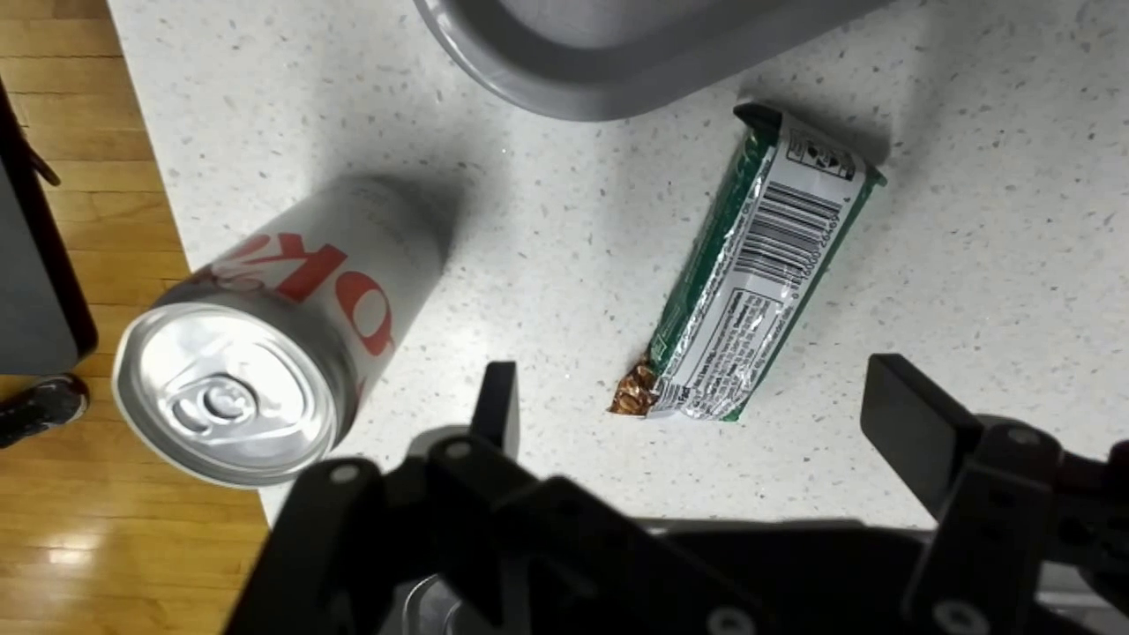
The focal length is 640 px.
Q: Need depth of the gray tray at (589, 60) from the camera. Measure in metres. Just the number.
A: 0.207
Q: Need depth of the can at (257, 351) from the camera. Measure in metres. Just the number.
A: 0.149
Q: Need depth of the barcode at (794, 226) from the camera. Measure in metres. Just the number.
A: 0.211
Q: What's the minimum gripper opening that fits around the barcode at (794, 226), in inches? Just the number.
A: 1.0
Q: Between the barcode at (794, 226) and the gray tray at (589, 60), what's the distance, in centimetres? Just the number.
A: 8.6
